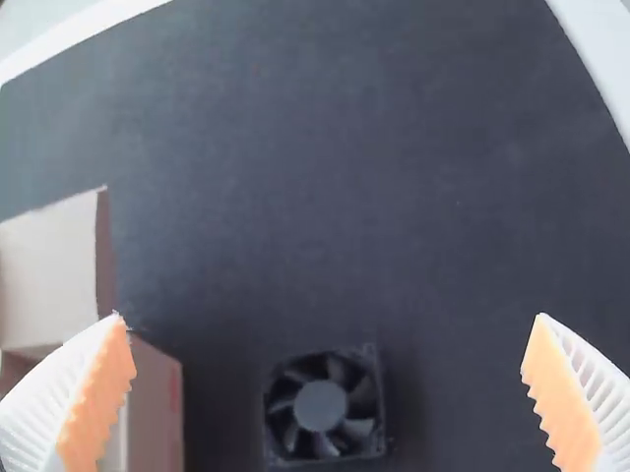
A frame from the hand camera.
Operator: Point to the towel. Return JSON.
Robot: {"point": null}
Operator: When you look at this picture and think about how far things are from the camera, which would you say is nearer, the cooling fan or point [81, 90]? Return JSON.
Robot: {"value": "cooling fan"}
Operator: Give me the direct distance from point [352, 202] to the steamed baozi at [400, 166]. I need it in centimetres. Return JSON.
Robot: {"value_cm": null}
